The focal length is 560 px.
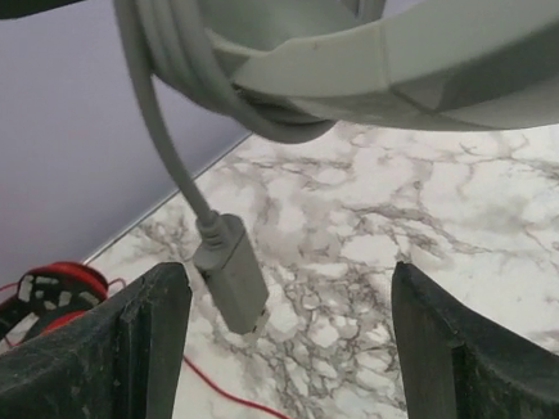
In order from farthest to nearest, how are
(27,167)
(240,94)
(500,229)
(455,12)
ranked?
(27,167), (500,229), (240,94), (455,12)

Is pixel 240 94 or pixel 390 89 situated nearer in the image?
pixel 390 89

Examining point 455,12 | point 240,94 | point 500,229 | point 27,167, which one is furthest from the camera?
point 27,167

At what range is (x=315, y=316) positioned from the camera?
1.584ft

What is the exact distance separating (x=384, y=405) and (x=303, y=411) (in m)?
0.062

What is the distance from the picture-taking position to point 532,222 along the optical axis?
0.486m

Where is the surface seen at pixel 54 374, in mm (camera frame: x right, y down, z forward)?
(-31, 23, 77)

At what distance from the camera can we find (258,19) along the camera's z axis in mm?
104

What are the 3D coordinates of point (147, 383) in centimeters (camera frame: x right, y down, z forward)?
(-2.5, 3.3, 10.8)

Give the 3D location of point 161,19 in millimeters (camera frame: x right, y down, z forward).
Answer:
(-19, -31, 90)

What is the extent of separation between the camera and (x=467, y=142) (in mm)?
593

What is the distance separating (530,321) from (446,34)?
16.06 inches

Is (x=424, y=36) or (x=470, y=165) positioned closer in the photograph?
(x=424, y=36)

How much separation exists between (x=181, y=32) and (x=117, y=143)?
61.1 cm

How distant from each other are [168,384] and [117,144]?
0.585 m

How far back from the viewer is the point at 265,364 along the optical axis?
463 mm

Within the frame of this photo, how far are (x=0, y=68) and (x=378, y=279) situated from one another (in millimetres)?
424

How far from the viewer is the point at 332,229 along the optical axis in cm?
55.5

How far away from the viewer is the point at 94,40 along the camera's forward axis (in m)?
0.617

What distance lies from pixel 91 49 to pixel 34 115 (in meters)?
0.094

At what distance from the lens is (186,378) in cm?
47.7

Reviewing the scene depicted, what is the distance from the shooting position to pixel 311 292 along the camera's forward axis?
1.658 ft

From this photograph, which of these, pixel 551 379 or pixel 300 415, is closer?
pixel 551 379
